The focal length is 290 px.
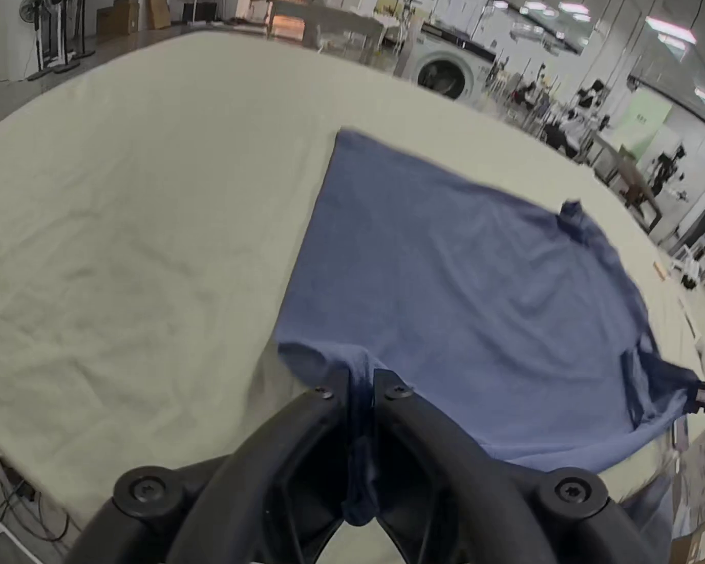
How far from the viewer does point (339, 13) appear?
4.115ft

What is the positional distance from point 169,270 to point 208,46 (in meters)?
0.815

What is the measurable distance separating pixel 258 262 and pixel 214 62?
0.624 m

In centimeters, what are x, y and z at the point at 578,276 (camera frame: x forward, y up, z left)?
(39.2, -0.2, -37.8)

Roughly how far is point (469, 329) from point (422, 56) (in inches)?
80.39

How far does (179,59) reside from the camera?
0.482 meters

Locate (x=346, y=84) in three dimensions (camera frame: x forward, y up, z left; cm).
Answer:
(61.1, 49.2, 1.7)

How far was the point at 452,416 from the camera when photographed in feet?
0.697

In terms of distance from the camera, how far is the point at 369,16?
1.277 meters

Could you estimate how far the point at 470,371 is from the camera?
24.0 centimetres

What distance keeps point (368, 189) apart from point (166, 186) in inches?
9.25

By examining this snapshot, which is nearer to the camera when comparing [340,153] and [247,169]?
[247,169]

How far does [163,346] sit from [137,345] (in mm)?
19

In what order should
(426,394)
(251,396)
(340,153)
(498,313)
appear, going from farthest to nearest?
1. (340,153)
2. (498,313)
3. (426,394)
4. (251,396)

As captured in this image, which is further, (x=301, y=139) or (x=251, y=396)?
(x=301, y=139)

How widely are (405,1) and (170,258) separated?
7.956m

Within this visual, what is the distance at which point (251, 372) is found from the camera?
7.34 inches

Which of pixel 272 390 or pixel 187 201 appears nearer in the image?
pixel 272 390

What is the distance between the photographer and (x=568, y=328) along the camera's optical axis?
0.311 m

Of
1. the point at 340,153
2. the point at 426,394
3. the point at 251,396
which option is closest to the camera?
the point at 251,396

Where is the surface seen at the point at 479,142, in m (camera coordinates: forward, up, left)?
(0.626, 0.347, -0.323)

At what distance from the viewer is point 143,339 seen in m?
0.168

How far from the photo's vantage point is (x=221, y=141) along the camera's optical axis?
1.052ft
